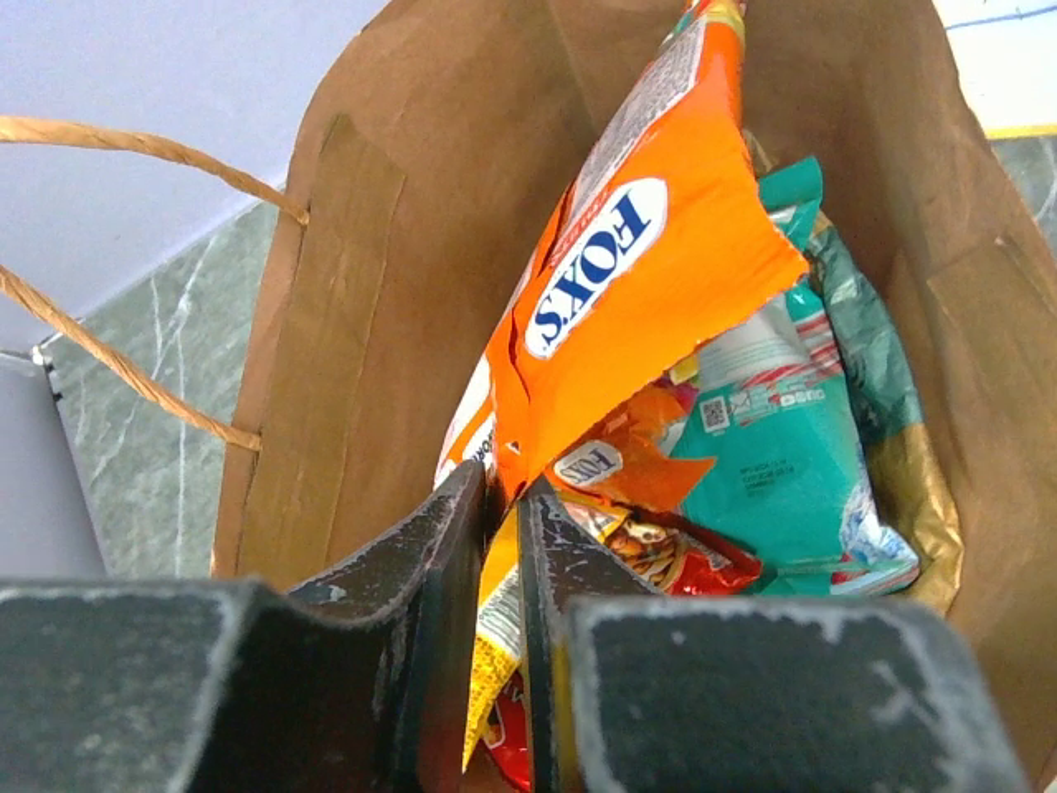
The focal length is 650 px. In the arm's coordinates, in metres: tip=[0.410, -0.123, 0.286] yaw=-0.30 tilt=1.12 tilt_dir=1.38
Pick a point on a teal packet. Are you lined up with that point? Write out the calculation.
Teal packet: at (777, 471)
Going straight down, the gripper lands at: (532, 482)
Error right in the picture ≈ 0.066 m
Error up in the picture ≈ 0.012 m
Picture right, in the arm's axes = (cos(yaw), sin(yaw)) = (cos(-0.30), sin(-0.30)) = (0.955, -0.296)
Picture up, in the arm's axes = (-sin(yaw), cos(yaw)) = (0.296, 0.955)
Move = error right × picture right + error up × picture up = 0.066 × (0.955, -0.296) + 0.012 × (0.296, 0.955) = (0.067, -0.008) m
Goal = tip + move = (0.410, -0.123) + (0.067, -0.008) = (0.477, -0.131) m
Distance to move = √(0.067² + (-0.008)²) = 0.067 m
Lined up (within 0.02 m)? 0.067 ≥ 0.02, so no
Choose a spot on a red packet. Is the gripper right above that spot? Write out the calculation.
Red packet: at (702, 565)
Going straight down, the gripper lands at: (532, 482)
Error right in the picture ≈ 0.039 m
Error up in the picture ≈ -0.020 m
Picture right, in the arm's axes = (cos(yaw), sin(yaw)) = (cos(-0.30), sin(-0.30)) = (0.955, -0.296)
Picture up, in the arm's axes = (-sin(yaw), cos(yaw)) = (0.296, 0.955)
Move = error right × picture right + error up × picture up = 0.039 × (0.955, -0.296) + (-0.020) × (0.296, 0.955) = (0.031, -0.031) m
Goal = tip + move = (0.410, -0.123) + (0.031, -0.031) = (0.441, -0.154) m
Distance to move = √(0.031² + (-0.031)²) = 0.044 m
Lined up (within 0.02 m)? 0.044 ≥ 0.02, so no
